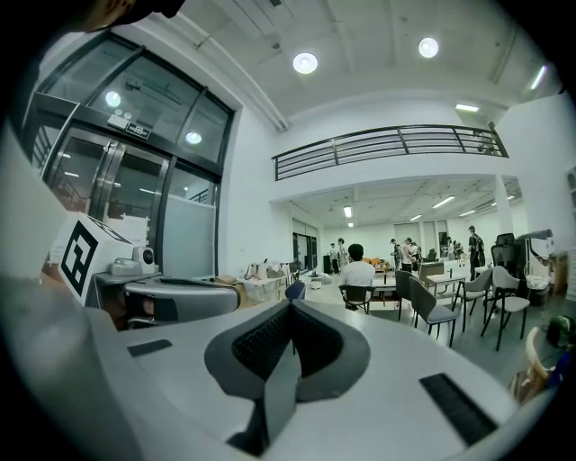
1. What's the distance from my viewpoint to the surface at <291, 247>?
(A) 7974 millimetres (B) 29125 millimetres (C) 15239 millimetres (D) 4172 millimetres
(D) 4172 millimetres
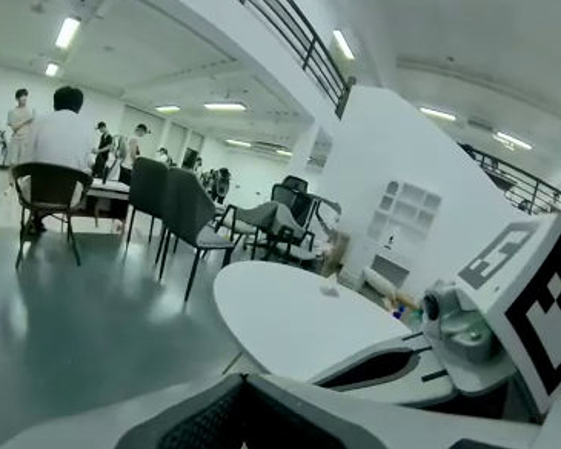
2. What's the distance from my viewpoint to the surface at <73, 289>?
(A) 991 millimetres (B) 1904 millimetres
(A) 991 millimetres
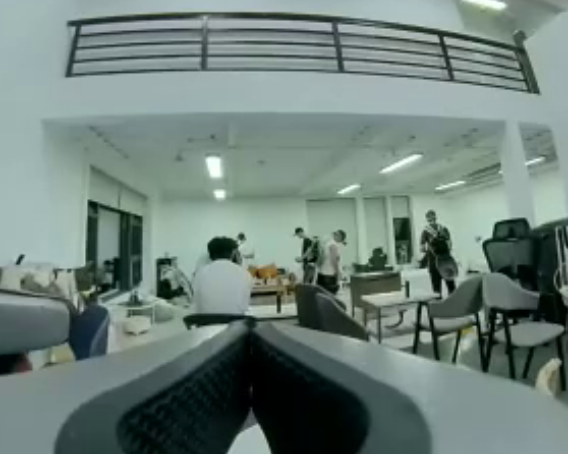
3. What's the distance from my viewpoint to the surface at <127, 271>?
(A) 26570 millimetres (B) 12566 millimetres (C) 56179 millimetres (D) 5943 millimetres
(D) 5943 millimetres
